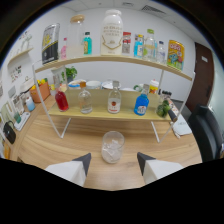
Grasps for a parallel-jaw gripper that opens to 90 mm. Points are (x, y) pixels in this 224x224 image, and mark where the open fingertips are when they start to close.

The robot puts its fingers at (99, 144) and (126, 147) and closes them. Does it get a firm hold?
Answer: Yes

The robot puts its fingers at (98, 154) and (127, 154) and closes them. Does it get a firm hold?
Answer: No

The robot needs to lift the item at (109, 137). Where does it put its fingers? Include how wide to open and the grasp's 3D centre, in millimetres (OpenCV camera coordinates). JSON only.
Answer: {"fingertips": [[99, 142], [127, 145]], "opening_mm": 83, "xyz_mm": [3, 93, 243]}

